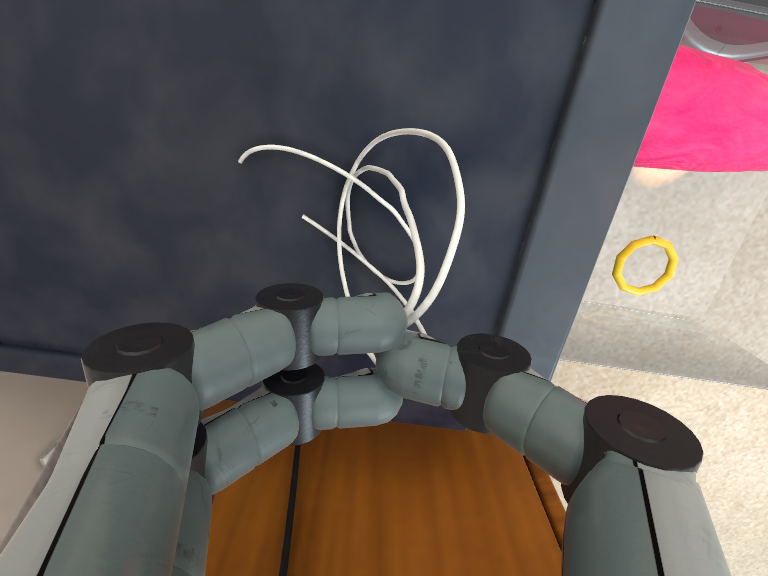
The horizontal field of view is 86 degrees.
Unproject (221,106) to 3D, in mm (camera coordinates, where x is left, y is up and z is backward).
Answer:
(86, 96, -218)

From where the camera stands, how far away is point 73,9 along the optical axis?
0.201 metres

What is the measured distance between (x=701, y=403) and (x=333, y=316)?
129.2cm

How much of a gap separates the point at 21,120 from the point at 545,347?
1.083ft

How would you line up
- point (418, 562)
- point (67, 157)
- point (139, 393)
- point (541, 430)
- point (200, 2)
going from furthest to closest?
point (418, 562) > point (67, 157) > point (200, 2) > point (541, 430) > point (139, 393)

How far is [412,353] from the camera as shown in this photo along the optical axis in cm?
10.2

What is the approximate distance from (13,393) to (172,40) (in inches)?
15.10

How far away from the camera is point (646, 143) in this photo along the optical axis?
30.3 cm

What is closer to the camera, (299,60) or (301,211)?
(299,60)

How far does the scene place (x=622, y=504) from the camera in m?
0.062

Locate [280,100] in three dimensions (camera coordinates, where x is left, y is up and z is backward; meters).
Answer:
(0.055, 0.099, -0.216)

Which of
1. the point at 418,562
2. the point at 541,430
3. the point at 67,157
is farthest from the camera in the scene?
the point at 418,562

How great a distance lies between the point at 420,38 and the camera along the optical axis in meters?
0.205

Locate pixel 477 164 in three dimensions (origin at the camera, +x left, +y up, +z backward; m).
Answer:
(-0.052, 0.069, -0.229)

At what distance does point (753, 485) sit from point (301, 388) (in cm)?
159.4

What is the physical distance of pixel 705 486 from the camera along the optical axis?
3.809ft

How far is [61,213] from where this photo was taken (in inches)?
9.45

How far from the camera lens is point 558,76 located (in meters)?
0.212

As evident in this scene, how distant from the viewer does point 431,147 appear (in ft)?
0.739

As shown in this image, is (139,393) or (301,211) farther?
(301,211)

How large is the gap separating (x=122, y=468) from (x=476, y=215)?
0.718 ft

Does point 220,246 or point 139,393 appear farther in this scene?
point 220,246

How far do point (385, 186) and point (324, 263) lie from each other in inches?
2.35
